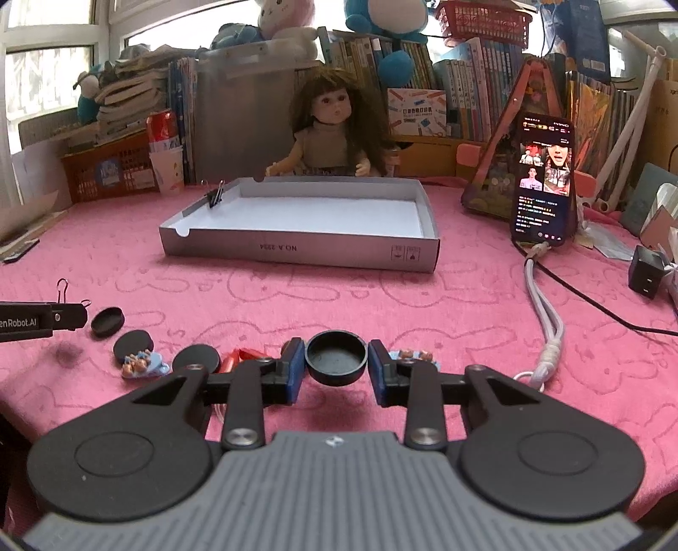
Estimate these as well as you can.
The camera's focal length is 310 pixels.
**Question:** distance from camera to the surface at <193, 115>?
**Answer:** Somewhere near 23 inches.

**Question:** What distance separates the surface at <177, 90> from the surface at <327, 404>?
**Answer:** Straight line: 27 inches.

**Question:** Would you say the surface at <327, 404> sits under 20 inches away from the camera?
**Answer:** yes

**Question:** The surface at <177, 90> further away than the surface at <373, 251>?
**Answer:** yes

